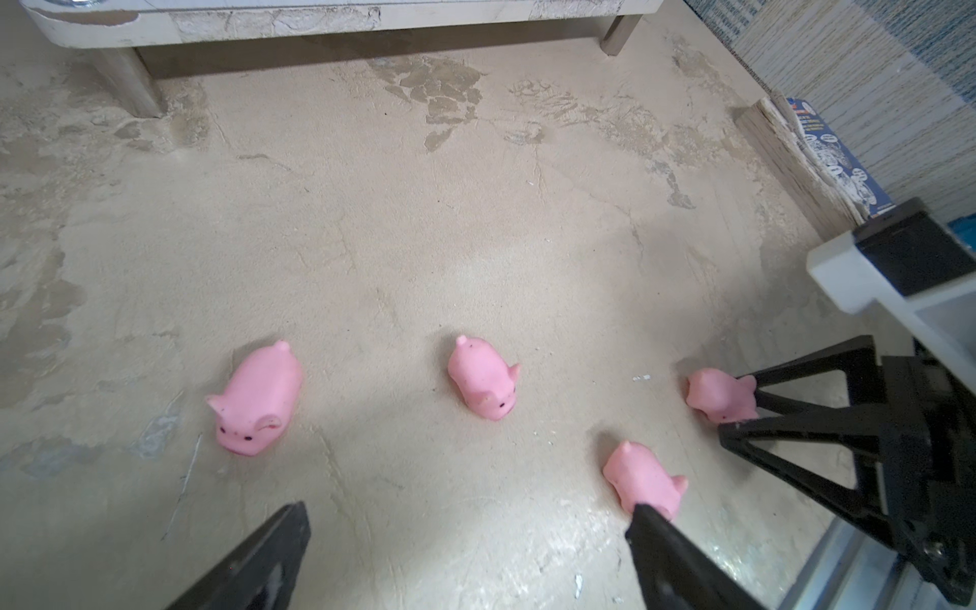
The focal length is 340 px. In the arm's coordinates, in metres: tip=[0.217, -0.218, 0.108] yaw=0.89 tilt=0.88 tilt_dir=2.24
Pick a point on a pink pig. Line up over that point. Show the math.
Pink pig: at (255, 403)
Going straight down, the gripper lands at: (418, 469)
Offset right in the picture ≈ -0.077 m
Offset up in the picture ≈ 0.029 m
Picture right, in the arm's axes = (cos(yaw), sin(yaw)) = (cos(0.89), sin(0.89)) = (0.629, 0.777)
Picture up, in the arm's axes = (-sin(yaw), cos(yaw)) = (-0.777, 0.629)
Move = offset right * picture right + offset up * picture up = -0.077 * (0.629, 0.777) + 0.029 * (-0.777, 0.629) = (-0.071, -0.042) m
Target = tip + move = (0.217, -0.218) + (-0.071, -0.042) = (0.146, -0.260) m
Length of the move = sqrt((-0.071)^2 + (-0.042)^2) = 0.082 m
Lined up before the move (within 0.02 m)? 0.082 >= 0.02, so no
